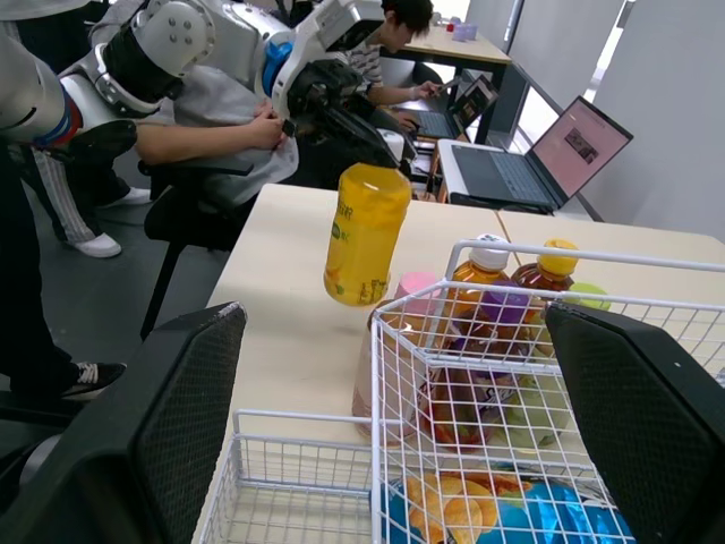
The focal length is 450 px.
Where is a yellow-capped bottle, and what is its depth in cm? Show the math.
Location: (374, 198)
Edge pixels: (332, 230), (397, 241)
Span in pixels = √((397 − 332)² + (241 − 230)²) = 66 px
Physical span ≈ 5.9 cm
Depth = focal length × physical span ÷ span in pixels = 450 × 5.9 ÷ 66 = 40.2 cm
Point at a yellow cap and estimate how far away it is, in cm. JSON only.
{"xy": [560, 266], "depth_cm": 32.0}
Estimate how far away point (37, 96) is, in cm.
32.1
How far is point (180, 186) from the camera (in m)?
1.006
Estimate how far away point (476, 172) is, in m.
1.091
